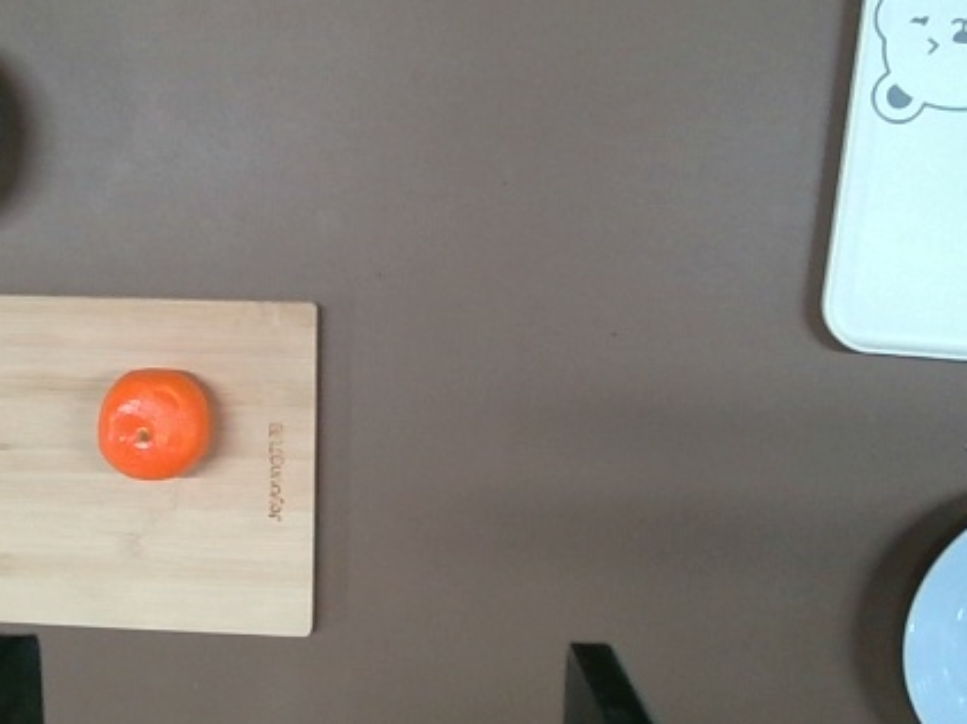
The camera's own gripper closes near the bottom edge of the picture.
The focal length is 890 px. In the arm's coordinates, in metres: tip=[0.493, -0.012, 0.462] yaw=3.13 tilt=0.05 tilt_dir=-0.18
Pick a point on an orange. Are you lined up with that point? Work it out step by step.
Orange: pixel (157, 407)
Spot straight below the gripper: (377, 389)
Error right in the picture ≈ -0.138 m
Error up in the picture ≈ -0.003 m
Picture right, in the arm's axes = (cos(yaw), sin(yaw)) = (cos(3.13), sin(3.13)) = (-1.000, 0.012)
Picture up, in the arm's axes = (-sin(yaw), cos(yaw)) = (-0.012, -1.000)
Move = error right · picture right + error up · picture up = -0.138 · (-1.000, 0.012) + (-0.003) · (-0.012, -1.000) = (0.138, 0.001) m
New position = tip + move = (0.493, -0.012) + (0.138, 0.001) = (0.631, -0.011) m
Length of the move = √(0.138² + 0.001²) = 0.138 m
Lined up (within 0.02 m)? 0.138 ≥ 0.02, so no
